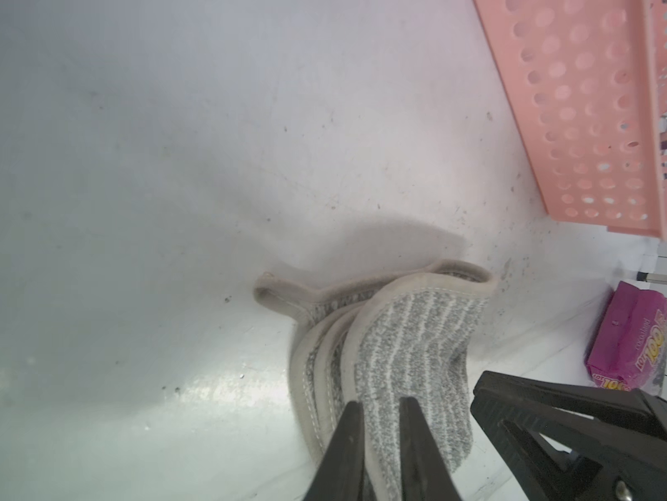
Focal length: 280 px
Need depth of the hemmed layers seen at column 413, row 347 from the camera. (Unit: cm)
15.0 centimetres
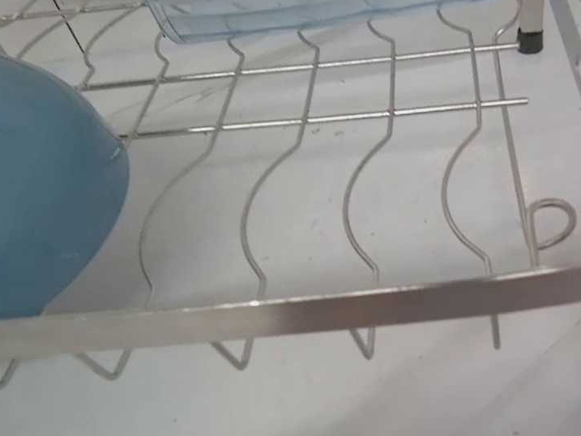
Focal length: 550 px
Need depth of the spot at pixel column 295, row 374 from the camera. (Unit: cm)
20.6 centimetres
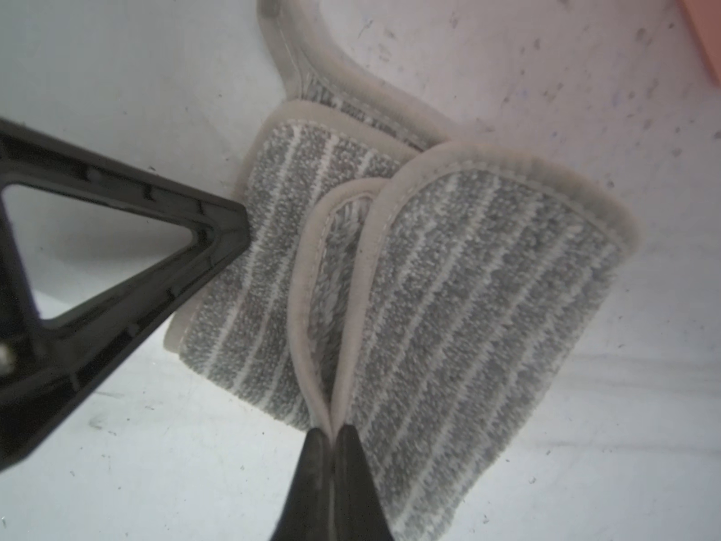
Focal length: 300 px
Need depth of the spot at pixel column 393, row 237 from the camera. (Unit: cm)
10.9 centimetres
